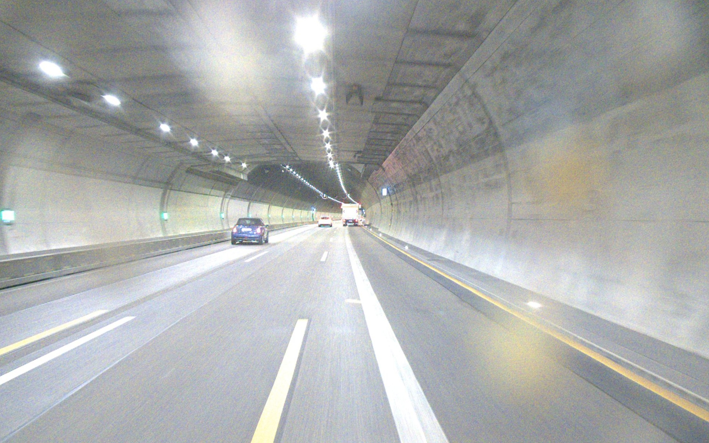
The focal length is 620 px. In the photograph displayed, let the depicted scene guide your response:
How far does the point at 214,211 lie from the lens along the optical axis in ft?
189

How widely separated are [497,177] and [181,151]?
2174 centimetres

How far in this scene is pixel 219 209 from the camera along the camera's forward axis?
2341 inches

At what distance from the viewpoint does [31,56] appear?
46.6 feet

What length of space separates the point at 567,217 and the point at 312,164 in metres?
37.8

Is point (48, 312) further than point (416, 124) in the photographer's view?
No

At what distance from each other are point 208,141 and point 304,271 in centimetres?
1561

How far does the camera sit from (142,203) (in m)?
36.7

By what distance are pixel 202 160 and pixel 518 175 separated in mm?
28655

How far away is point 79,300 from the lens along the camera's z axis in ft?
37.4

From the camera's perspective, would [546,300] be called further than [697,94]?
Yes

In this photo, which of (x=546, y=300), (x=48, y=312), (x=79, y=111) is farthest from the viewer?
(x=79, y=111)

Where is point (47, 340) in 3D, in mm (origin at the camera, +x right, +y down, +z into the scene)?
(-3789, 1395, 7768)

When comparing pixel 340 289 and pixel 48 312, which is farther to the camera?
pixel 340 289

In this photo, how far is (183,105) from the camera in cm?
2154

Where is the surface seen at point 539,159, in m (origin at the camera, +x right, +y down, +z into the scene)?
(3.83, -1.21, 12.90)

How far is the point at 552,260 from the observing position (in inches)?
469

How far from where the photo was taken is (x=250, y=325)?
29.1 ft

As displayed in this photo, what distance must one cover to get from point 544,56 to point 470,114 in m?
6.02

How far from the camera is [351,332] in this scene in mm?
8368

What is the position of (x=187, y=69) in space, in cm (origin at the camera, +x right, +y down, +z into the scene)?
(-451, -389, 1684)

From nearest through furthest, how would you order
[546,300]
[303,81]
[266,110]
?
[546,300]
[303,81]
[266,110]

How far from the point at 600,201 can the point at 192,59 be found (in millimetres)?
10470
